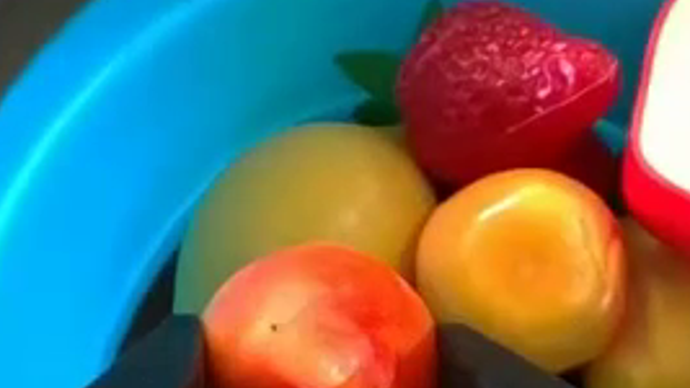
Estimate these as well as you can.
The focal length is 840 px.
| the small red-orange fruit at <319, 371> depth (from camera) (cm) | 9.2 |
| depth reading for the spot at pixel <590, 265> (cm) | 12.2 |
| the spot at pixel <394, 81> distance to camera (cm) | 14.9 |
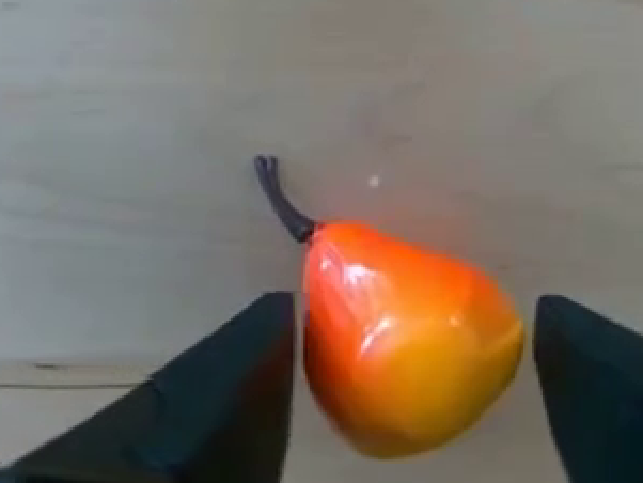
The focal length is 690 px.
| the small orange-red pear-shaped fruit at <406, 338> depth (from camera) (cm) | 9.5 |
| depth reading for the spot at pixel <142, 37> (cm) | 11.4 |
| the spot at pixel <195, 18> distance to camera (cm) | 11.3 |
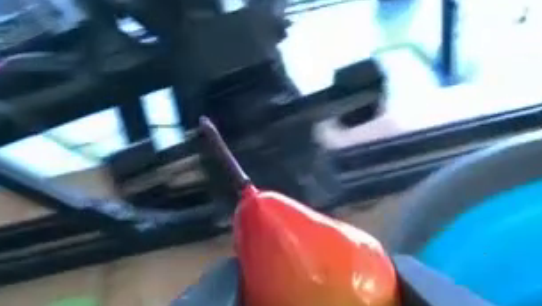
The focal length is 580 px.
| the red-orange pear at <310, 294> depth (from camera) (cm) | 9.0 |
| depth reading for the spot at pixel <475, 141> (cm) | 61.8 |
| the spot at pixel <253, 57> distance to camera (cm) | 31.1 |
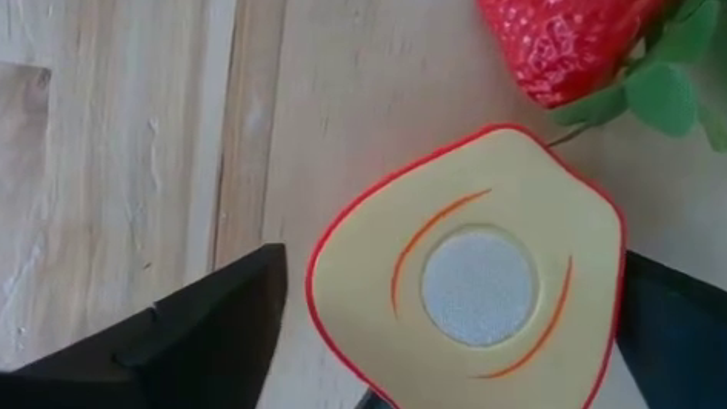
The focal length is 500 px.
| the strawberry at <578, 8> depth (from camera) (cm) | 8.2 |
| depth reading for the spot at pixel <375, 374> (cm) | 8.9 |
| the spot at pixel <251, 33> distance to camera (cm) | 11.7 |
